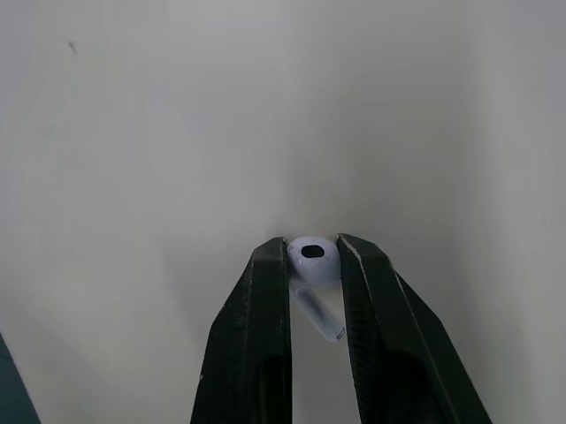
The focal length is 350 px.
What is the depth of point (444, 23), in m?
0.09
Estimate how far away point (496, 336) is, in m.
0.11
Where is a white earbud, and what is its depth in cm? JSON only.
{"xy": [313, 255], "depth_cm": 9.4}
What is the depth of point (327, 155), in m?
0.10
